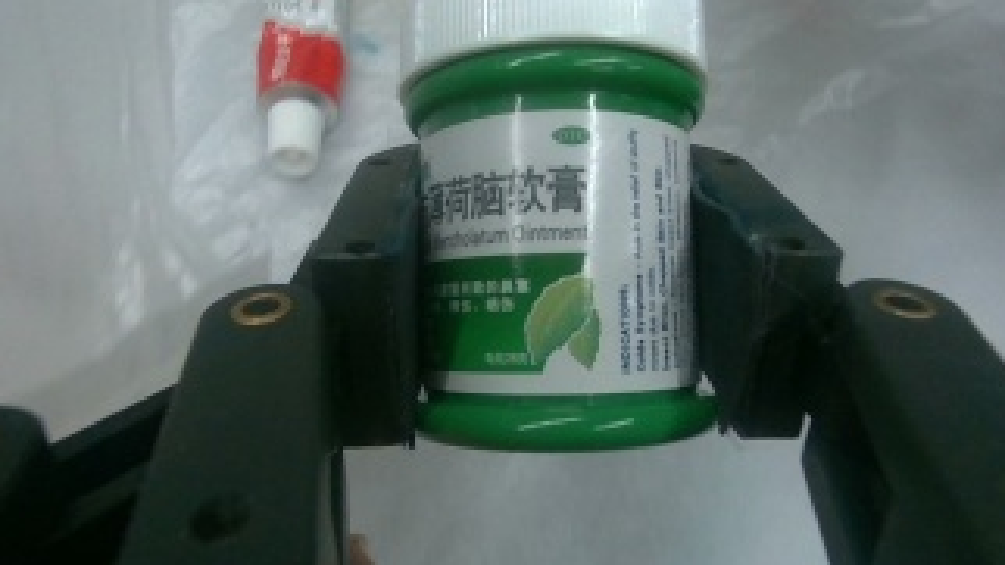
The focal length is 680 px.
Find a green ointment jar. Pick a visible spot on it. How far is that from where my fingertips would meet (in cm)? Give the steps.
Where the fingertips would meet: at (542, 215), depth ≈ 10.8 cm
Green ointment jar: at (553, 26), depth ≈ 8.6 cm
Forward = object depth - fingertip depth = 8.6 - 10.8 = -2.2 cm
Right of the fingertips ≈ 0.1 cm
Down from the fingertips ≈ -2.3 cm
Total distance = √(forward² + right² + down²) = √((-2.2)² + 0.1² + (-2.3)²) = 3.2 cm
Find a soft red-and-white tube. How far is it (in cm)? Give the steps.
Position in the image: (304, 14)
Edges: (265, 18), (346, 25)
Size in pixels = √((346 - 265)² + (25 - 18)²) = 81 px
Physical size ≈ 2.4 cm
Depth = focal length × physical size / size in pixels = 680 × 2.4 / 81 = 20.1 cm
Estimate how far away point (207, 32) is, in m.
0.214
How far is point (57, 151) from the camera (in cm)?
19.2
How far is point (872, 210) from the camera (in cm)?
20.3
